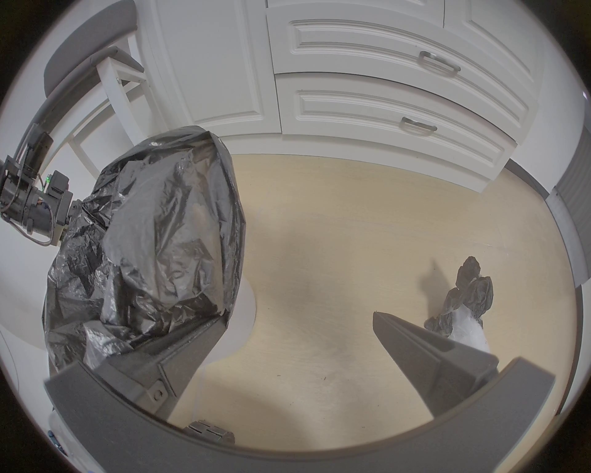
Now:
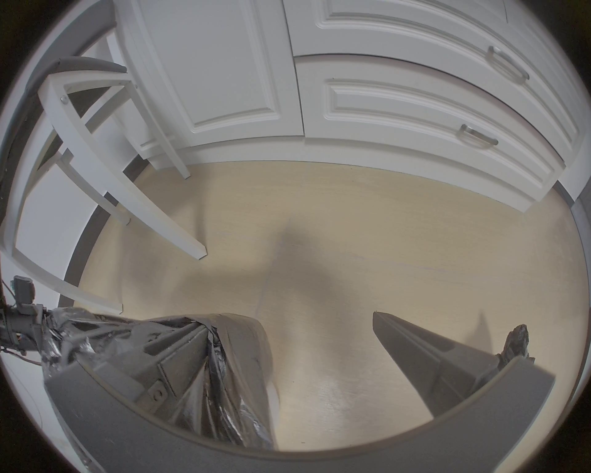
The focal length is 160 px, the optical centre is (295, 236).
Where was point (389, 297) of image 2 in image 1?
[344, 241]
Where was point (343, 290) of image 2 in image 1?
[308, 237]
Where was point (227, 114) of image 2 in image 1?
[223, 115]
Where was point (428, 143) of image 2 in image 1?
[376, 135]
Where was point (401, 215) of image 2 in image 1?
[356, 188]
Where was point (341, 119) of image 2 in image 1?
[309, 119]
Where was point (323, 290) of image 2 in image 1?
[292, 237]
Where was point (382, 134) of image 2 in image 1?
[340, 129]
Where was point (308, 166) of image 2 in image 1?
[285, 157]
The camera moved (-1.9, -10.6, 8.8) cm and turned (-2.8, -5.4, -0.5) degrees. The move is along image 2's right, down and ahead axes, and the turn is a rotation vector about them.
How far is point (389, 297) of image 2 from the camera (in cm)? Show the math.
In image 1: (344, 241)
Lens distortion: too large to triangulate
Estimated depth ~ 23.2 cm
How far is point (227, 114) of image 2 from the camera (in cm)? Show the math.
In image 1: (223, 115)
Lens distortion: too large to triangulate
Estimated depth ~ 32.8 cm
